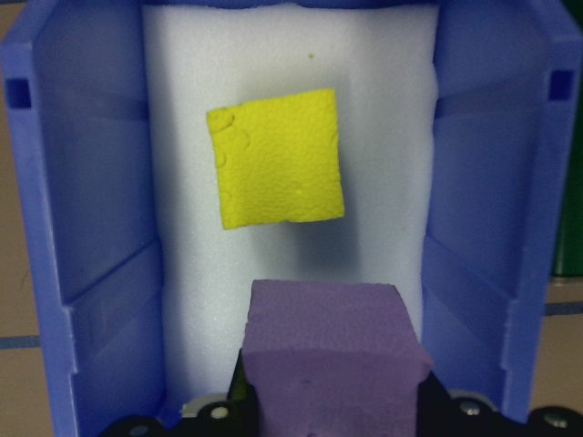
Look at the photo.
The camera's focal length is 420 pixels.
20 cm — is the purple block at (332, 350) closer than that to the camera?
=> yes
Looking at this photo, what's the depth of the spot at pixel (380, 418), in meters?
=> It's about 0.124 m away.
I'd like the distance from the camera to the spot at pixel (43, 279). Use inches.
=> About 5.7 in from the camera.
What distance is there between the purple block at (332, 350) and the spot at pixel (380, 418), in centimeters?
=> I'd say 2.4 cm.
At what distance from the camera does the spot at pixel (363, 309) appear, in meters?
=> Roughly 0.148 m from the viewpoint.
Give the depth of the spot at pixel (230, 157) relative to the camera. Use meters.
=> Somewhere near 0.219 m.
